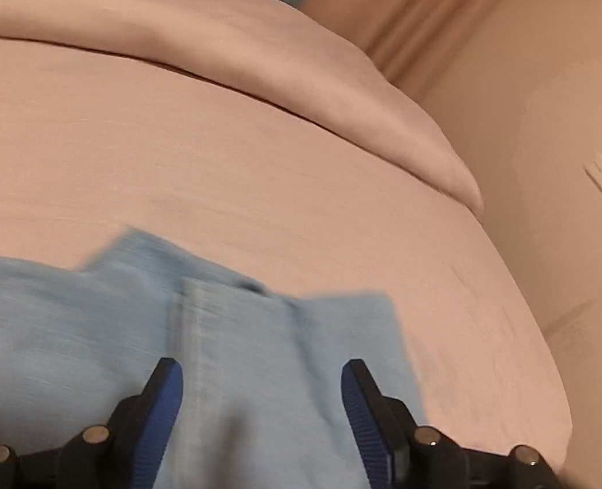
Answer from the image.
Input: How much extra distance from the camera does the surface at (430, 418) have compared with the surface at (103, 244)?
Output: about 7.5 cm
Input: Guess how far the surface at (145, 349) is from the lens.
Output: about 18.6 cm
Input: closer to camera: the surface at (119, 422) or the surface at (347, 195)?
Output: the surface at (119, 422)
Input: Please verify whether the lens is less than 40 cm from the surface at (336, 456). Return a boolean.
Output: true
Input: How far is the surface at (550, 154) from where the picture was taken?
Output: about 104.1 cm
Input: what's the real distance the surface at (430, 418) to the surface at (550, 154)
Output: about 119.9 cm
